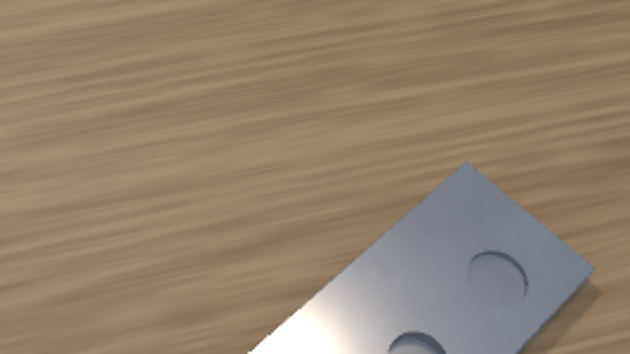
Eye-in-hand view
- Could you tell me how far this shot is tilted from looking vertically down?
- About 32 deg
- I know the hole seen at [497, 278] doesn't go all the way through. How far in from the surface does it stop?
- About 0.3 cm
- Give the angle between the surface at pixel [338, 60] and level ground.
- About 0 deg
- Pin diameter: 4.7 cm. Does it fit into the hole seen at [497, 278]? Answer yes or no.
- No
